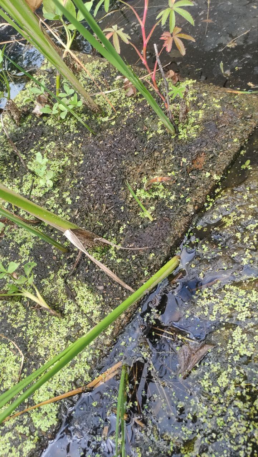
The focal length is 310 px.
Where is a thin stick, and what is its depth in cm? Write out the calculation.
Location: (75, 391)
Endpoints: (4, 419), (121, 365)
Span in the image = sqrt((121 - 4)^2 + (419 - 365)^2) = 129 px
Real span: about 15.0 cm
Distance from the camera = focal length * real span / span in the image = 310 * 15.0 / 129 = 36.0 cm
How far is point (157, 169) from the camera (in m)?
0.437
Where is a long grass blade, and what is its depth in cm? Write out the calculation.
Location: (51, 94)
Endpoints: (5, 55), (94, 132)
Span in the image = sqrt((94 - 5)^2 + (132 - 55)^2) = 118 px
Real span: about 16.0 cm
Distance from the camera = focal length * real span / span in the image = 310 * 16.0 / 118 = 42.0 cm
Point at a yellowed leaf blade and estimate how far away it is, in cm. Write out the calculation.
Location: (97, 262)
Endpoints: (64, 231), (133, 291)
Span in the image = sqrt((133 - 64)^2 + (291 - 231)^2) = 91 px
Real span: about 10.0 cm
Distance from the camera = focal length * real span / span in the image = 310 * 10.0 / 91 = 34.1 cm
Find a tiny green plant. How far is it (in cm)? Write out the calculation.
Location: (140, 202)
Endpoints: (126, 181), (152, 220)
Span in the image = sqrt((152 - 126)^2 + (220 - 181)^2) = 47 px
Real span: about 6.1 cm
Distance from the camera = focal length * real span / span in the image = 310 * 6.1 / 47 = 40.2 cm
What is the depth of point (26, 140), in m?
0.524
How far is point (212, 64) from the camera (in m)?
0.507
